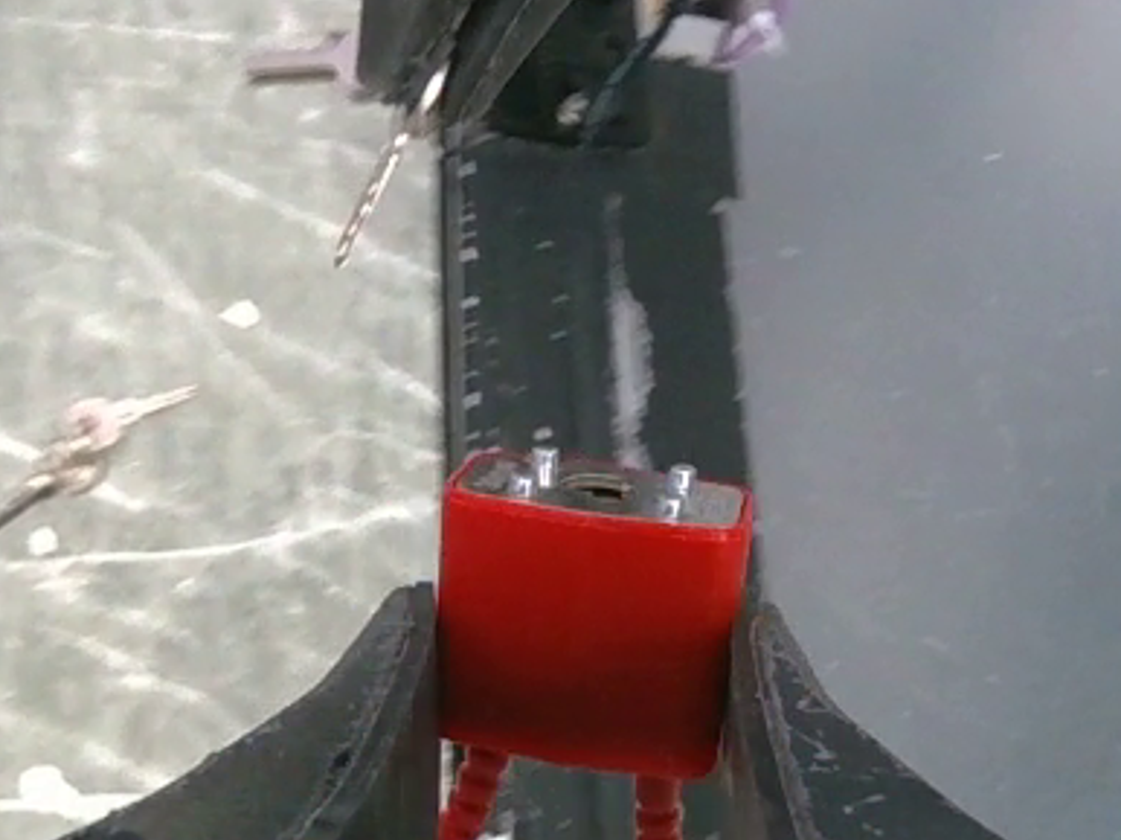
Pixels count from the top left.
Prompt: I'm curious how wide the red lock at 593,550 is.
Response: about 32 mm

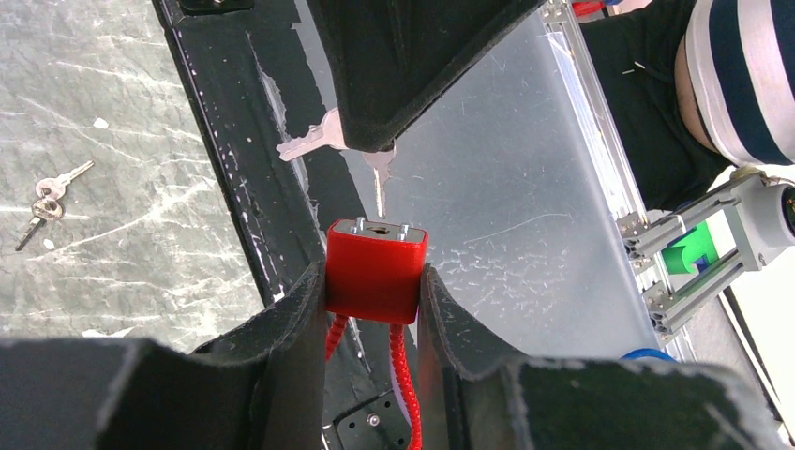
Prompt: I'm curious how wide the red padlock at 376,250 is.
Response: about 31 mm

